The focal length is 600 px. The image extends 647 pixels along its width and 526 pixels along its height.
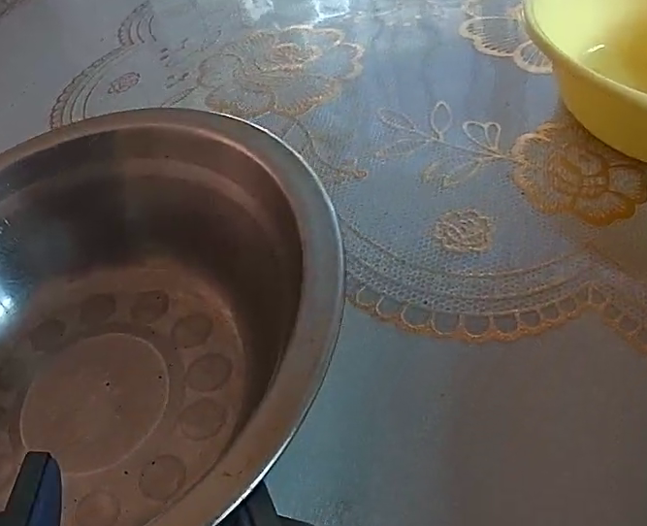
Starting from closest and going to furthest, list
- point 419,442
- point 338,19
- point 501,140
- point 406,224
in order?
1. point 419,442
2. point 406,224
3. point 501,140
4. point 338,19

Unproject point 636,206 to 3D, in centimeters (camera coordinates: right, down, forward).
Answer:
(11.9, -2.2, 20.0)

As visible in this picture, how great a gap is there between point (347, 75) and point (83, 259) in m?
0.16

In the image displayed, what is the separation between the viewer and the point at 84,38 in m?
0.39

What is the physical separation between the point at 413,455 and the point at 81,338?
0.11m

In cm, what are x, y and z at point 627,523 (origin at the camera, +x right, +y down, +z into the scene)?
(8.6, 6.4, 13.4)

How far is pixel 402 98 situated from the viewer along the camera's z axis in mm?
263

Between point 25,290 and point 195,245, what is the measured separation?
6.3cm

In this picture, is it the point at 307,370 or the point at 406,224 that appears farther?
the point at 406,224

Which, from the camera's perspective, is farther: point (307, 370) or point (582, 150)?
point (582, 150)

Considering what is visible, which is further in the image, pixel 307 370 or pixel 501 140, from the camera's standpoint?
pixel 501 140

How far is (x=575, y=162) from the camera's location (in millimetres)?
219

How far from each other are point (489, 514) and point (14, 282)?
6.57 inches

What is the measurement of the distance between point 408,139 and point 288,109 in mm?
62

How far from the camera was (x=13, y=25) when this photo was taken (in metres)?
0.46

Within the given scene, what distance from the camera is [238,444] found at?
0.347ft

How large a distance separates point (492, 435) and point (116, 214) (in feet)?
0.44

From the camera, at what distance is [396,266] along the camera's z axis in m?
0.20

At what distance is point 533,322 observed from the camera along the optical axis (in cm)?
17.9

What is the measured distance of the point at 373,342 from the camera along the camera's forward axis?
0.18 metres

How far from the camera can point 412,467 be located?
0.512 ft

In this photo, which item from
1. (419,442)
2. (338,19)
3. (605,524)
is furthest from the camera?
(338,19)

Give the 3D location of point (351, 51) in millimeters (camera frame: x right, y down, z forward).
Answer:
(19, -108, 296)
